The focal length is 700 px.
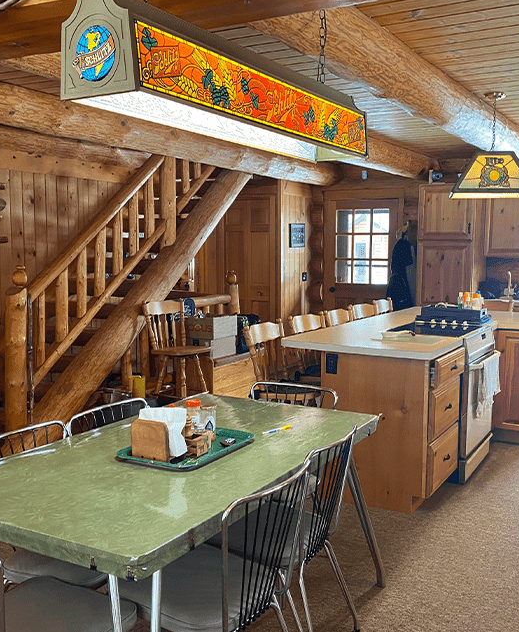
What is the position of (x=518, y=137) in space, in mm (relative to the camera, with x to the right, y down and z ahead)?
(2499, -1722, 6737)

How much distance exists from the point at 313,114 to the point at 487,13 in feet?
4.44

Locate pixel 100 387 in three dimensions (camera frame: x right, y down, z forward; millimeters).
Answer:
(-1393, 626, 6115)

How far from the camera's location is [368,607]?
317cm

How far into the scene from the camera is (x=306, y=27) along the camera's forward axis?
10.4 feet

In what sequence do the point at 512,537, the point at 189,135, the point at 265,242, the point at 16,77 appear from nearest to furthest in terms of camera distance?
the point at 512,537
the point at 16,77
the point at 189,135
the point at 265,242

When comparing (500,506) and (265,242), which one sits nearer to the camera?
(500,506)

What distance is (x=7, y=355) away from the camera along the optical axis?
4.87 meters

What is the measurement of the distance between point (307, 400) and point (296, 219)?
4.91 meters

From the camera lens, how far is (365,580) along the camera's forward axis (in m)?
3.43

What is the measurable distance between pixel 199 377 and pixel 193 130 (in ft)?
12.6

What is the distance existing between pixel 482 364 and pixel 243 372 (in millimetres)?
2636

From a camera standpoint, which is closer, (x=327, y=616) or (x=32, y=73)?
(x=327, y=616)

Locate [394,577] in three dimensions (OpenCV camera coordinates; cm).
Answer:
(67, 130, 345)

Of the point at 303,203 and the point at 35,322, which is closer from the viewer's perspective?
the point at 35,322

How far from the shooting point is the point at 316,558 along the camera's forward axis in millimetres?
3660

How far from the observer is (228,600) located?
223 centimetres

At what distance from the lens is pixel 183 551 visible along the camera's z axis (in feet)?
6.45

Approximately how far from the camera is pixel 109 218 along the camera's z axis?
232 inches

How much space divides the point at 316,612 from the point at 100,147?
4.87 metres

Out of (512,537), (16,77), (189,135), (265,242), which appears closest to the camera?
(512,537)

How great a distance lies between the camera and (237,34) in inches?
164

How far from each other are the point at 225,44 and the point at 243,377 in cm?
472
